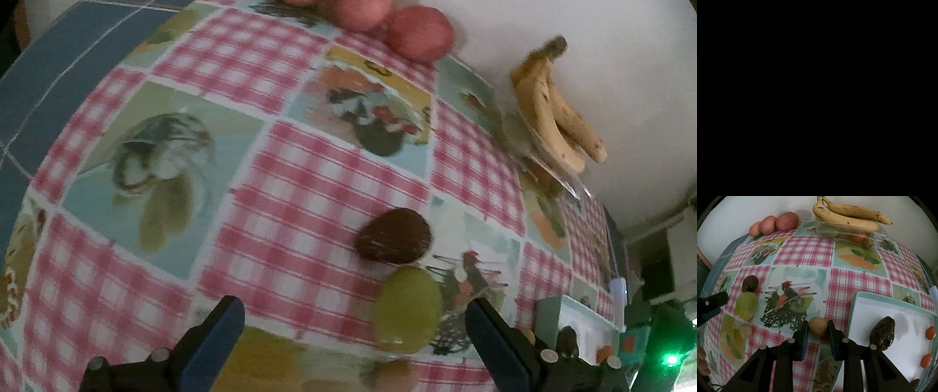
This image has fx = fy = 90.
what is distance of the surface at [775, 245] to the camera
20.4 centimeters
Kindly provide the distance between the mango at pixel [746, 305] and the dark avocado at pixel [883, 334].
20.0 centimeters
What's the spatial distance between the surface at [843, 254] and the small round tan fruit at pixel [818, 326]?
15.2 centimeters
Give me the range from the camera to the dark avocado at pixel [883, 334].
8.7 centimeters
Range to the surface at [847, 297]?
14.1 centimeters
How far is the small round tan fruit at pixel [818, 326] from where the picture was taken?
10.2 centimeters
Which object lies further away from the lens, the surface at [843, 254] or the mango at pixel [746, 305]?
the surface at [843, 254]
